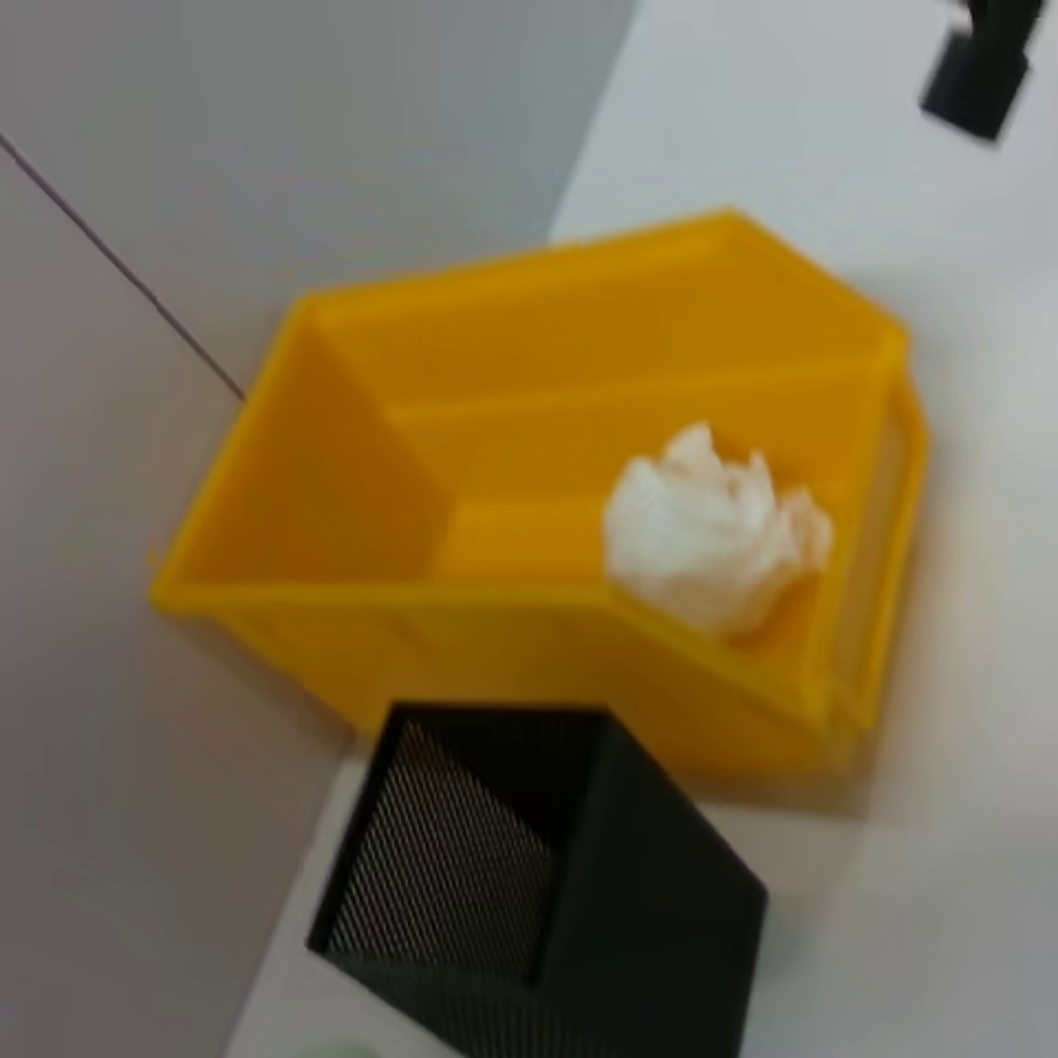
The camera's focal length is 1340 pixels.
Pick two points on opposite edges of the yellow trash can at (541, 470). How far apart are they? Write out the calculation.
Physical span ~ 23.4 cm
Endpoints: (234, 422), (911, 528)
Span in pixels = sqrt((911 - 234)**2 + (528 - 422)**2) = 685 px
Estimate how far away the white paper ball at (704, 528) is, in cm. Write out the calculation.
Physical span ~ 6.7 cm
Endpoints: (620, 476), (792, 584)
Span in pixels = sqrt((792 - 620)**2 + (584 - 476)**2) = 203 px
Depth = focal length * physical span / span in pixels = 1340 * 6.7 / 203 = 44.2 cm
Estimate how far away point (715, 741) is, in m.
0.41
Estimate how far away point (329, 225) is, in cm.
54.3
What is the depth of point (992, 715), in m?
0.40
